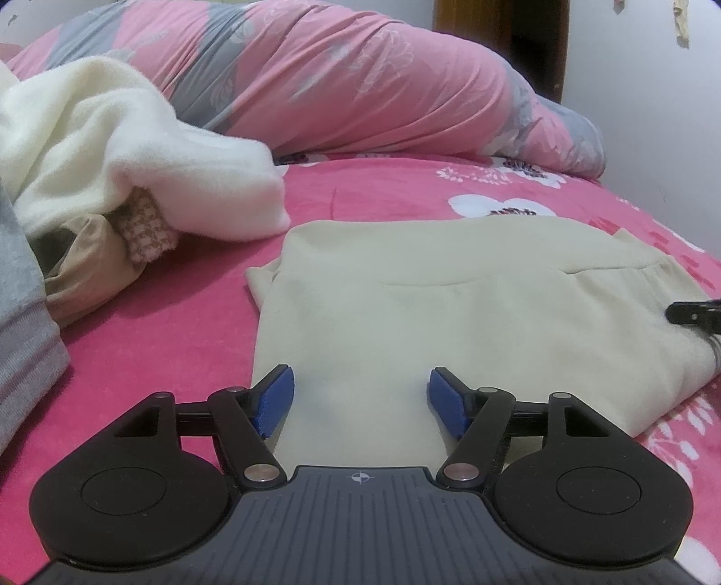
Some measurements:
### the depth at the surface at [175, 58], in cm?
It's roughly 34 cm from the lens.

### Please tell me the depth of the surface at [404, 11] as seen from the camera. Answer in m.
Estimated at 1.73 m.

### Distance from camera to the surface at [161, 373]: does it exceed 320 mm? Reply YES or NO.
NO

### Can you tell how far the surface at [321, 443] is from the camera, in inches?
Maybe 5 in.

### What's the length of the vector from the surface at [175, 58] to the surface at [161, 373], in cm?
The distance is about 46 cm.

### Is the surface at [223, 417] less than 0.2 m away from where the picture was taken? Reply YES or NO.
YES

